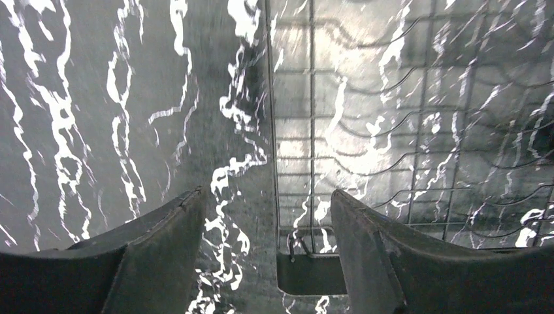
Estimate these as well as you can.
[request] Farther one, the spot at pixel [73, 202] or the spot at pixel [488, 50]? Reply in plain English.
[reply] Comparing how far the spot at pixel [73, 202] and the spot at pixel [488, 50] are from the camera, the farther is the spot at pixel [73, 202].
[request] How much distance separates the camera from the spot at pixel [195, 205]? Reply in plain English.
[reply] The camera is separated from the spot at pixel [195, 205] by 129 millimetres.
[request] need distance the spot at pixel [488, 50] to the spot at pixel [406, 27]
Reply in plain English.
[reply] The 3D distance between the spot at pixel [488, 50] and the spot at pixel [406, 27] comes to 74 millimetres.
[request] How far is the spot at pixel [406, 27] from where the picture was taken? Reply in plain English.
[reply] In camera coordinates, the spot at pixel [406, 27] has a depth of 228 millimetres.
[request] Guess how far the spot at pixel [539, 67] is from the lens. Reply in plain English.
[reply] The camera is separated from the spot at pixel [539, 67] by 238 millimetres.
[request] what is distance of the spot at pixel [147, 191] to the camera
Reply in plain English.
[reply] Seen from the camera, the spot at pixel [147, 191] lies at a depth of 281 millimetres.
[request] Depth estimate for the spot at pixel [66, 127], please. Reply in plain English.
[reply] From the viewpoint of this photo, the spot at pixel [66, 127] is 259 millimetres away.
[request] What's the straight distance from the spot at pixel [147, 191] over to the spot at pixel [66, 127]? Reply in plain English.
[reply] As the crow flies, the spot at pixel [147, 191] to the spot at pixel [66, 127] is 93 millimetres.
